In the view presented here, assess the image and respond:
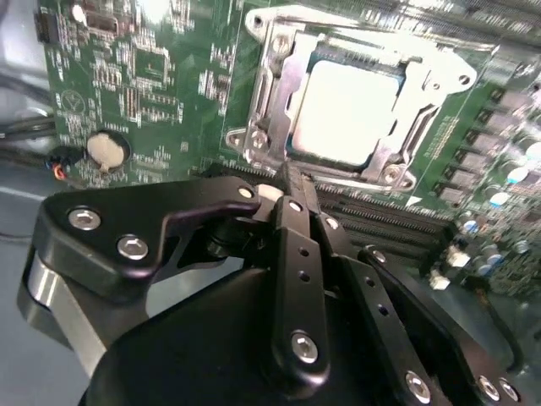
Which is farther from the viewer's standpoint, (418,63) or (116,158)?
(116,158)

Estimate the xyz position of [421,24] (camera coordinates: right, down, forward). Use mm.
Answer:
(63, -73, 137)

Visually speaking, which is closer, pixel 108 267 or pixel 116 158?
pixel 108 267

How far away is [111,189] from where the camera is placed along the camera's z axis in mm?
82

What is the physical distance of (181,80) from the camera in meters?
0.16

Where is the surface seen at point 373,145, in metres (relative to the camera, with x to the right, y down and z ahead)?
(0.051, -0.027, 0.163)

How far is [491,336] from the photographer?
193mm

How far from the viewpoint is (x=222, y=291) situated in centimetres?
7.6

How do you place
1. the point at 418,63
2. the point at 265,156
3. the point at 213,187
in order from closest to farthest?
the point at 213,187, the point at 418,63, the point at 265,156

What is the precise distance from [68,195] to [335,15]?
0.402ft

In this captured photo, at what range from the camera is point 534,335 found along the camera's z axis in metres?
0.18

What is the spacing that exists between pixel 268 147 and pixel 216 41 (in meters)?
0.05

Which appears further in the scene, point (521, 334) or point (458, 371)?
point (521, 334)

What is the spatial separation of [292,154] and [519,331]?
174 mm

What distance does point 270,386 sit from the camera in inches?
2.37

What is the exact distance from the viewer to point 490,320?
7.99 inches

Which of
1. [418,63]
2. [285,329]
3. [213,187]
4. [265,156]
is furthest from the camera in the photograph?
[265,156]

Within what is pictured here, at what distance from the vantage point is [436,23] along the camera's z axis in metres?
0.14

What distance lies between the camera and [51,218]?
0.07 m

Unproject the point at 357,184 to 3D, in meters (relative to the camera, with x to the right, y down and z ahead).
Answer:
(0.048, -0.009, 0.182)

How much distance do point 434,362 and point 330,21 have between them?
0.426ft

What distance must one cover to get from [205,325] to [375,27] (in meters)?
0.13

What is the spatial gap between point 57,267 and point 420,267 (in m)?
0.20
